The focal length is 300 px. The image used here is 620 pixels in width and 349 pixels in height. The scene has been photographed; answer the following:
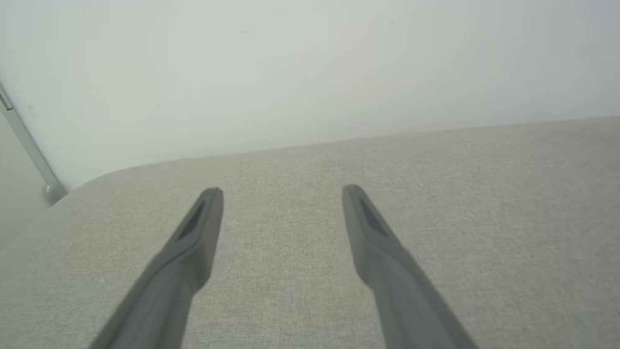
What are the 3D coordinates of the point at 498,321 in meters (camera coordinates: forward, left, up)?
(0.197, -0.123, -0.096)

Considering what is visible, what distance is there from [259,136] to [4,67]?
569 millimetres

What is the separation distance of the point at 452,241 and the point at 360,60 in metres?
0.431

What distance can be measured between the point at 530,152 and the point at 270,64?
1.481 feet

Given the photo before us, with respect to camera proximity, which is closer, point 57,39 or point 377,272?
point 377,272

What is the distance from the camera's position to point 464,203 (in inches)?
11.64

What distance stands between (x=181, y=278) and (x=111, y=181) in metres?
0.467

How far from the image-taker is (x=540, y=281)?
0.216 metres

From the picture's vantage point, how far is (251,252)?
270 mm

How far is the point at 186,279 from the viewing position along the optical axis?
79 mm

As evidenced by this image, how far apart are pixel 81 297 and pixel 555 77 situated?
0.827m

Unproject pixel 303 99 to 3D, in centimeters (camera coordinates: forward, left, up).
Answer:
(62.6, 1.4, 15.7)

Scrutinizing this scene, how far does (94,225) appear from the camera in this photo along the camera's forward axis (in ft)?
1.116

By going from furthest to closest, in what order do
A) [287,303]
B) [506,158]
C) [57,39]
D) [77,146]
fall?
[77,146] > [57,39] > [506,158] > [287,303]

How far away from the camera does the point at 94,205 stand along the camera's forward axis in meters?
0.385

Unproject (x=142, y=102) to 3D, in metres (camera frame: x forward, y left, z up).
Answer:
(0.635, 0.363, 0.156)

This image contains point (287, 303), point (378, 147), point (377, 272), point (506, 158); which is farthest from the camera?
point (378, 147)

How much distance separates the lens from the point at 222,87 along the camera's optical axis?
0.615 metres

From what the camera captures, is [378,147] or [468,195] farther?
[378,147]

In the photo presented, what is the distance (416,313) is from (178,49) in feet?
2.121

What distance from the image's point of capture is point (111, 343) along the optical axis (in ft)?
0.187

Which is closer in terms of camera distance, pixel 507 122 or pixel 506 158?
pixel 506 158

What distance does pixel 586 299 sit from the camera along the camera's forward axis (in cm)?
20.1
